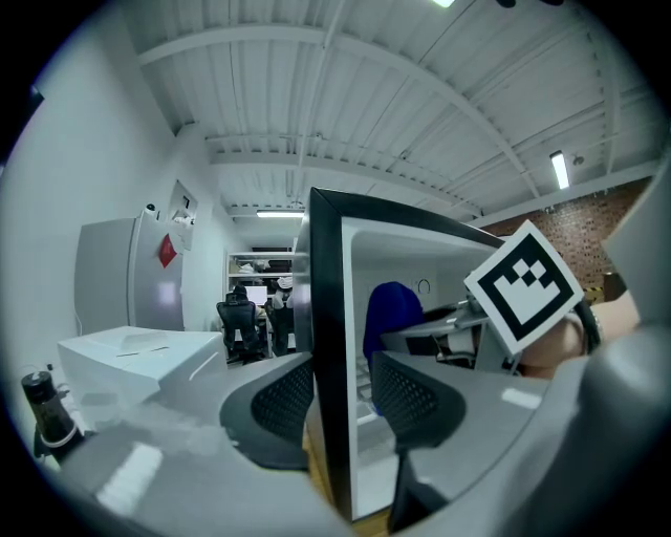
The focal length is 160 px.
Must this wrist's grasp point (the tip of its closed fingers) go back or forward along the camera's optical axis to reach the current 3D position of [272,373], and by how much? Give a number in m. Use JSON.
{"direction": "back", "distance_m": 0.045}

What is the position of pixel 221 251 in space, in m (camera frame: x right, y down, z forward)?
(-2.308, -0.434, 2.630)

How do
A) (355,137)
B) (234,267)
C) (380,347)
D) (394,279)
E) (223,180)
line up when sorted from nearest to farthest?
(380,347)
(394,279)
(355,137)
(223,180)
(234,267)

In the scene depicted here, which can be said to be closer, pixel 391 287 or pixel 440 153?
pixel 391 287

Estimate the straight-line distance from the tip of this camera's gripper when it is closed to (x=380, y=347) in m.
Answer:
0.09

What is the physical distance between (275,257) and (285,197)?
1.24m

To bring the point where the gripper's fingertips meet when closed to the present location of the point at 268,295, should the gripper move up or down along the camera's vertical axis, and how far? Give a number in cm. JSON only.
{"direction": "down", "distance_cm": 35.8}

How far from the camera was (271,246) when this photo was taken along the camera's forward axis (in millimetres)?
4016

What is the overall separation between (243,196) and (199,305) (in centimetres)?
216.5

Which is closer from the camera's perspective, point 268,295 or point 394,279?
point 394,279

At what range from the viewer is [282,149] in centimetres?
171.2

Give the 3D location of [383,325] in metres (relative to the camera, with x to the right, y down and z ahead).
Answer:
(0.051, 0.063, 0.184)

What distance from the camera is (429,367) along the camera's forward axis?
61 millimetres

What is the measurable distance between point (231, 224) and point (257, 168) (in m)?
1.73

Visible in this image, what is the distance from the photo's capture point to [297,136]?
1.52m

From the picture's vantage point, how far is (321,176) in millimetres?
2347

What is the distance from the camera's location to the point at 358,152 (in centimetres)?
184.6

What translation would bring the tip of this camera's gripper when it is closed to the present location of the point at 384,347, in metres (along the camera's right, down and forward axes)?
(0.043, 0.035, 0.065)

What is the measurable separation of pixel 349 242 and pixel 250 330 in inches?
92.17

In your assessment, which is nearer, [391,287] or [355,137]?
[391,287]

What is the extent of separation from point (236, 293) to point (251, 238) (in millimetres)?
2189

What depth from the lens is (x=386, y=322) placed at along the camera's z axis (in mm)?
184

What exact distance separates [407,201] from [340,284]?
3654 millimetres

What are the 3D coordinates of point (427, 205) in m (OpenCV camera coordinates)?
(1.888, -1.508, 3.077)

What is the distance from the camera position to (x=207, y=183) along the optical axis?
155.3 centimetres

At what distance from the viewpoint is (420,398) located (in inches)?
2.10

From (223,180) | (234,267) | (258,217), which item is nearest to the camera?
(223,180)
